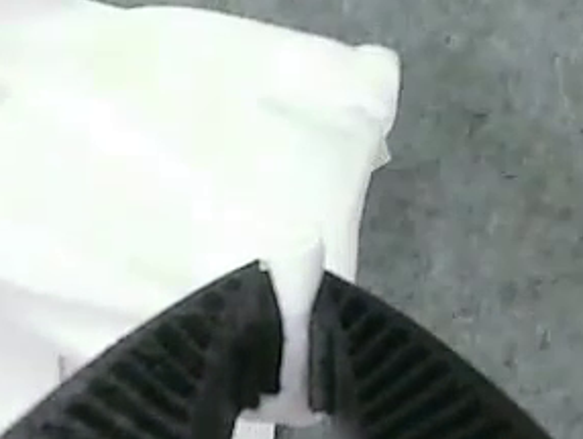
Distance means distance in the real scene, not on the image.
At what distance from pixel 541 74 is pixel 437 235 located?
5.4 centimetres

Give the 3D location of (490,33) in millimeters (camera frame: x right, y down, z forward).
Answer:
(55, -51, 247)

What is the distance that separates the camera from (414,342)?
0.11 meters

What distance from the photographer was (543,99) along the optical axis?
0.814 feet

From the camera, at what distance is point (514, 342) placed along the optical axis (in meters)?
0.25

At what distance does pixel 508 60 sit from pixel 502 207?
4.1 centimetres

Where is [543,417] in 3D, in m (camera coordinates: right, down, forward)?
(0.068, 0.054, 0.250)

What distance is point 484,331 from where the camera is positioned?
24.7 centimetres

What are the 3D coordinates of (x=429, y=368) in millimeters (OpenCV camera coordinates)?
(16, 17, 107)

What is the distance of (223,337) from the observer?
0.12m

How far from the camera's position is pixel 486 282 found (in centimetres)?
24.7

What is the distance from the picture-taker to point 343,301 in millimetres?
122

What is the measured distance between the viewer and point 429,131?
245mm

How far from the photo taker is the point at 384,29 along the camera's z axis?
0.24 metres
